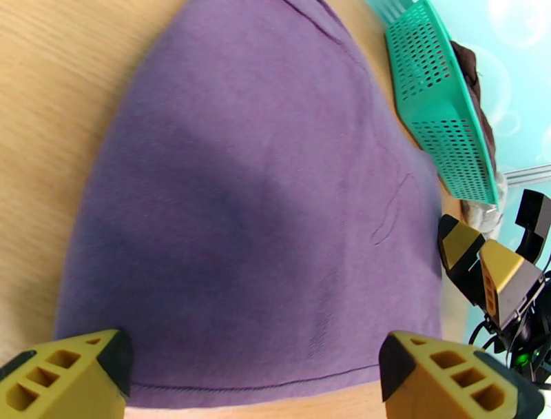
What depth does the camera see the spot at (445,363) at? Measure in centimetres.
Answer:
6.5 centimetres
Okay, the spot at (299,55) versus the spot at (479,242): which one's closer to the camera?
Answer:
The spot at (299,55)
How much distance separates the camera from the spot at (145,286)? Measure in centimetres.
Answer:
10.2 centimetres
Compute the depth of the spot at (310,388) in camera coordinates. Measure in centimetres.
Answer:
15.0 centimetres
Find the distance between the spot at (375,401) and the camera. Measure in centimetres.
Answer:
21.7 centimetres
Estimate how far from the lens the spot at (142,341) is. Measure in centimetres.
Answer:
9.8 centimetres
